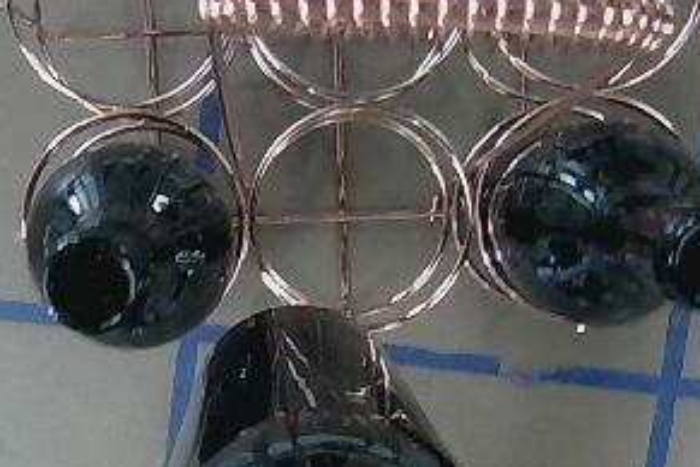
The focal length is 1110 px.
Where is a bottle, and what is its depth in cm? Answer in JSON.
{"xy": [607, 222], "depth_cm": 34.7}
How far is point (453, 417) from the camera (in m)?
0.546
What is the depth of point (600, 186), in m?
0.360
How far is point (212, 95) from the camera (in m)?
0.519
